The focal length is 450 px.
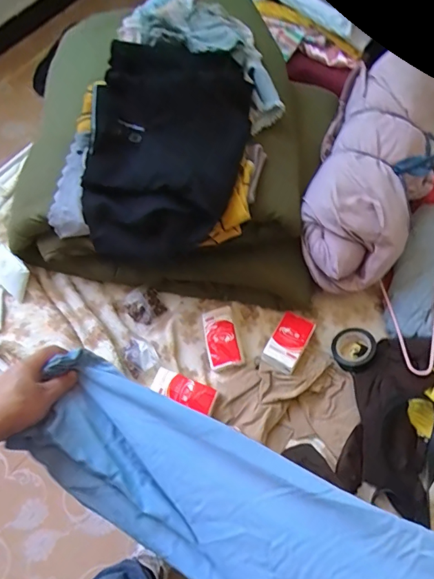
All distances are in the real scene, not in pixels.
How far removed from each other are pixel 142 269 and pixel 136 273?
21 millimetres

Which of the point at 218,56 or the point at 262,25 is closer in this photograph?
the point at 218,56

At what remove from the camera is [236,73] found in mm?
671

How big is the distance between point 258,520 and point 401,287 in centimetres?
45.0

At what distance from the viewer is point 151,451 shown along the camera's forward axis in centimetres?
50.7

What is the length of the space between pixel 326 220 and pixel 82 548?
937mm

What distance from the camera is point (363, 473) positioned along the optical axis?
2.174 ft

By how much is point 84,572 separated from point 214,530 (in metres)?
0.775

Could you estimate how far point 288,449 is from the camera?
0.688 metres

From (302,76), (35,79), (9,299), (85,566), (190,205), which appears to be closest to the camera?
(190,205)

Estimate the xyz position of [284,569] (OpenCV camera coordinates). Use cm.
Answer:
(6.5, 26.9, 43.6)

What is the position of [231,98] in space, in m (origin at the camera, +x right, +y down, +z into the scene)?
(0.021, -0.271, 0.644)

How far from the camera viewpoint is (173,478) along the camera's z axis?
49.3 centimetres

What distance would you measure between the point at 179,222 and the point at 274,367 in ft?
0.886

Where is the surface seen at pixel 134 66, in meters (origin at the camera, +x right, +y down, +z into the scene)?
(-0.122, -0.330, 0.670)

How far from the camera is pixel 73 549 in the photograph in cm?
105.7

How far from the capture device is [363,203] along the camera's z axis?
2.171 feet

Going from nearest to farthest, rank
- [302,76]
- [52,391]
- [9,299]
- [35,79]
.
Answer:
1. [52,391]
2. [9,299]
3. [302,76]
4. [35,79]

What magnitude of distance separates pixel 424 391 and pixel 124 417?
0.440 meters

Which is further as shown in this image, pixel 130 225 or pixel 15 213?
pixel 15 213

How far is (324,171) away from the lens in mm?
701

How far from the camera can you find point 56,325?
2.457ft

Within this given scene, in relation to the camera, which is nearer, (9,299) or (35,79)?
(9,299)
